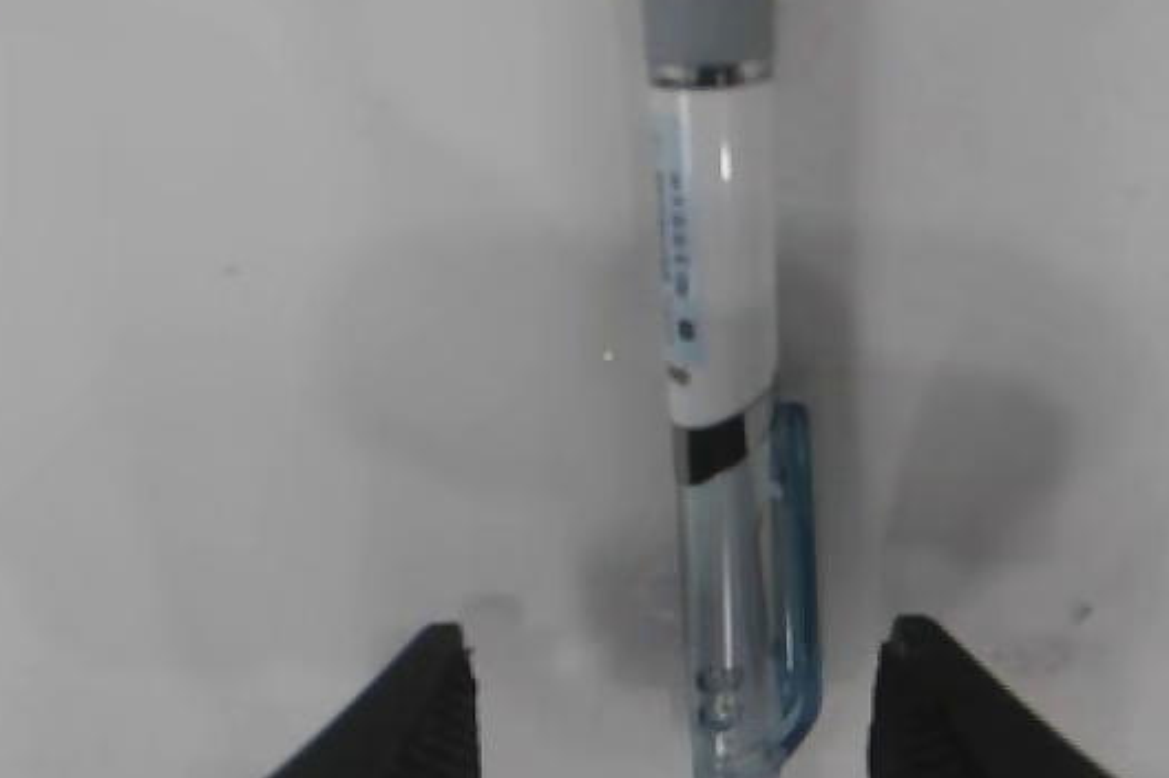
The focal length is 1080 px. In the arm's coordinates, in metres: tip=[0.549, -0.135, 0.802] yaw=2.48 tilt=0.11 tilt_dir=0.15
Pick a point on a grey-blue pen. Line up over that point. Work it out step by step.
Grey-blue pen: at (710, 36)
Where the gripper would land: (669, 637)
Error right in the image ~ 0.003 m
Error up in the image ~ 0.064 m
Image right, in the arm's axes = (cos(yaw), sin(yaw)) = (cos(2.48), sin(2.48)) = (-0.789, 0.614)
Image up, in the arm's axes = (-sin(yaw), cos(yaw)) = (-0.614, -0.789)
Move = error right * image right + error up * image up = 0.003 * (-0.789, 0.614) + 0.064 * (-0.614, -0.789) = (-0.042, -0.049) m
New position = tip + move = (0.549, -0.135) + (-0.042, -0.049) = (0.507, -0.184) m
Distance to move = sqrt((-0.042)**2 + (-0.049)**2) = 0.065 m
Lined up before the move (within 0.02 m)? 0.065 >= 0.02, so no
